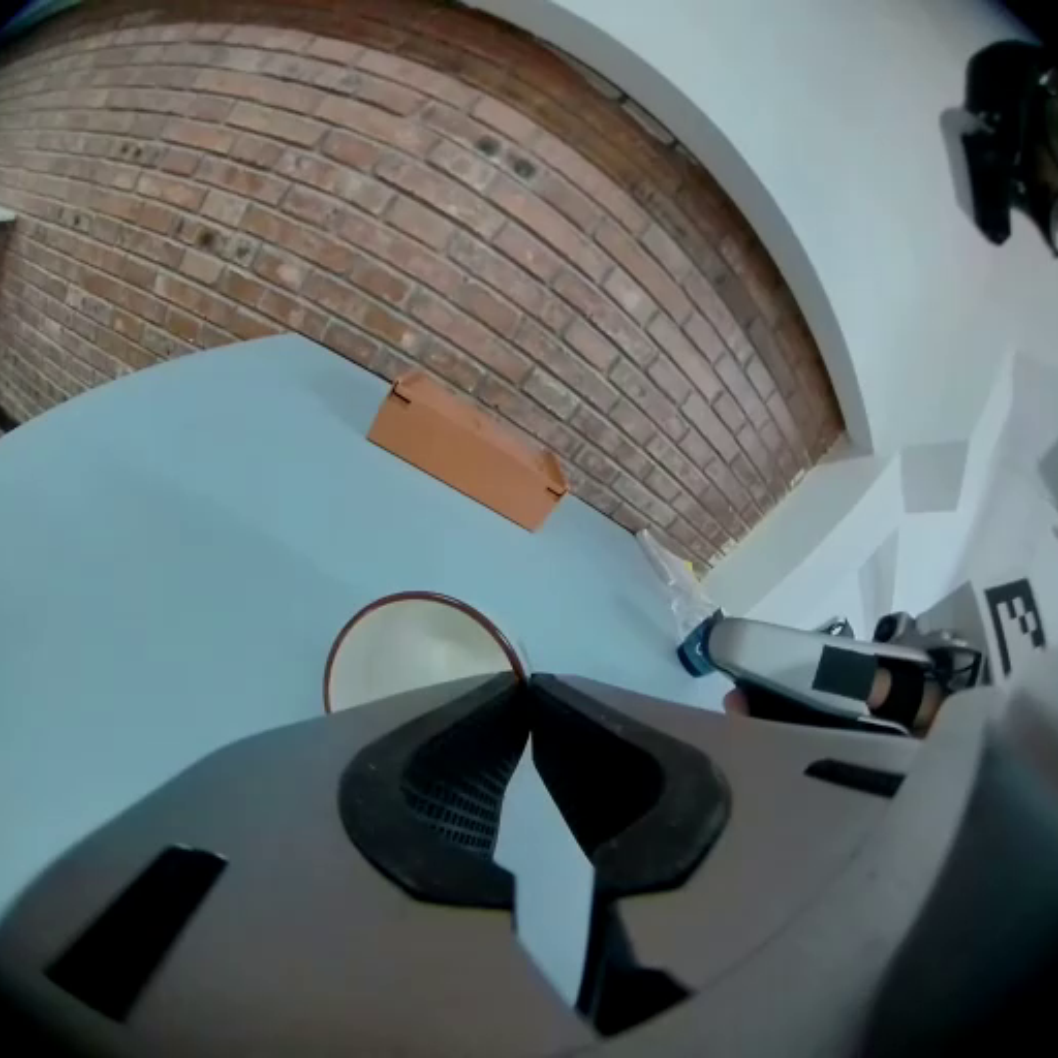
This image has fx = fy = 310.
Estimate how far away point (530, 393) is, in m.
0.555
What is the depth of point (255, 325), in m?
0.404
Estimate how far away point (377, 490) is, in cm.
28.2
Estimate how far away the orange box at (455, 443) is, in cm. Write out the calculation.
True size ~ 23.5 cm
Edges: (385, 401), (557, 504)
Size in the image = sqrt((557 - 385)**2 + (504 - 401)**2) = 200 px
Distance from the camera = focal length * true size / size in the image = 310 * 23.5 / 200 = 36.4 cm
